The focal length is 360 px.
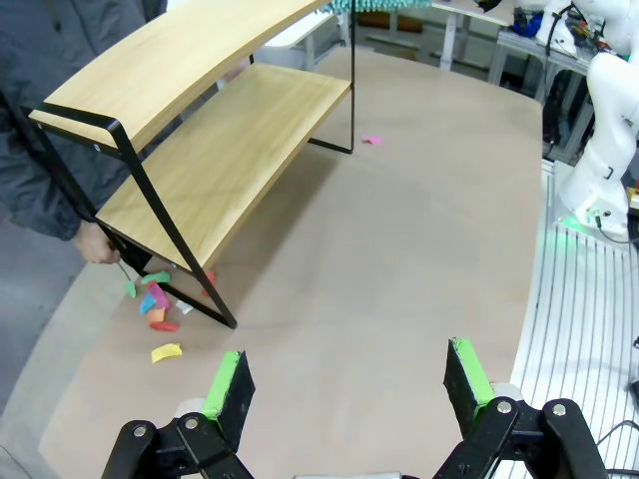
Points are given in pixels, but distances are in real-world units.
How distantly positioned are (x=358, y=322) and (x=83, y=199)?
0.421m

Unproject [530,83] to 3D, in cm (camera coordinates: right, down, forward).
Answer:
(149.8, -117.6, 213.6)

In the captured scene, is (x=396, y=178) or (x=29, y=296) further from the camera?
(x=29, y=296)

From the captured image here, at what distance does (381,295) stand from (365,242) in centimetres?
9.6

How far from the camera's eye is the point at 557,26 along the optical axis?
1.280 metres

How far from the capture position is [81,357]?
1.370 m

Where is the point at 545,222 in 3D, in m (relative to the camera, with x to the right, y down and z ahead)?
(0.540, -0.059, 0.766)

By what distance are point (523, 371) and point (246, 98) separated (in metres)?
0.690

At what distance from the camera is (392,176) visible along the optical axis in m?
0.660

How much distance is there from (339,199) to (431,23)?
3024mm

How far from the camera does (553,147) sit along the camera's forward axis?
181.3 cm

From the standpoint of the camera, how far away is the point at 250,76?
59.3cm

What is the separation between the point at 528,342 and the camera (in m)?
0.608

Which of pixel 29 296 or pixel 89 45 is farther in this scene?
pixel 29 296

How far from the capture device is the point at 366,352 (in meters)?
0.481

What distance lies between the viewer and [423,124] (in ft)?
2.447

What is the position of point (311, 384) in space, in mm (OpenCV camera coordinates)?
(-16, 185, 460)

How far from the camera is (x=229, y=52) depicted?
0.963 ft

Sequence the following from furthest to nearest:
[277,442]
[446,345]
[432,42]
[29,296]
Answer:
[432,42]
[29,296]
[446,345]
[277,442]

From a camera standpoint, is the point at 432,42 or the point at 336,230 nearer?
the point at 336,230

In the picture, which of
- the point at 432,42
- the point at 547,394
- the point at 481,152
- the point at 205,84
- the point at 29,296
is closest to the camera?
the point at 205,84

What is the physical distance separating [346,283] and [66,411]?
50.1 centimetres

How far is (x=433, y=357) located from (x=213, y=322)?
0.321 m
